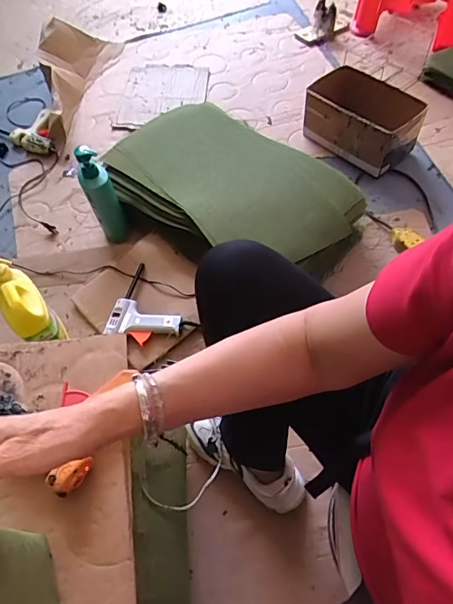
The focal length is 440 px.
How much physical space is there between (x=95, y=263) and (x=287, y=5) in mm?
1308

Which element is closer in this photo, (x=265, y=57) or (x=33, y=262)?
(x=33, y=262)

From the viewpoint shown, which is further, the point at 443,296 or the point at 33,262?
the point at 33,262

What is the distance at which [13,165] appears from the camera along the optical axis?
1.299m

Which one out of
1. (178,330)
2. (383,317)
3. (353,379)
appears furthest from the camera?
(178,330)

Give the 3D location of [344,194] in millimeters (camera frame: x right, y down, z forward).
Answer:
(273, -248, 1018)

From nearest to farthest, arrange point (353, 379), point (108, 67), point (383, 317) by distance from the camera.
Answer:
point (383, 317), point (353, 379), point (108, 67)

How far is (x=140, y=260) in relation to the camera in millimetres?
1072

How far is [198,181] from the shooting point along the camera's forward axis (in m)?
1.017

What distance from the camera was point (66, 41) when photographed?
1.428m

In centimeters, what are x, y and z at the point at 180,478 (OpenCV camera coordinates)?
(-8.8, 33.7, 82.5)

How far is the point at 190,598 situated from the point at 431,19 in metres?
1.858

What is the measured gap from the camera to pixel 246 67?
149.3 cm

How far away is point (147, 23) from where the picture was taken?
165.9 centimetres

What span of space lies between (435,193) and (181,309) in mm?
747

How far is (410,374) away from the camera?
34.3 centimetres

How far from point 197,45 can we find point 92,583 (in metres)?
1.619

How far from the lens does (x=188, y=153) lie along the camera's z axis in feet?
3.501

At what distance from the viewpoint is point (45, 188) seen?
124.5 cm

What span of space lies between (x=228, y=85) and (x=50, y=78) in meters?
0.547

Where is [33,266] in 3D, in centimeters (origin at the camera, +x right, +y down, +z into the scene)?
(-46.0, -8.3, 106.9)

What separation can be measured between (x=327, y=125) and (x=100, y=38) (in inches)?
36.28

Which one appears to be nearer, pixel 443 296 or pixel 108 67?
pixel 443 296
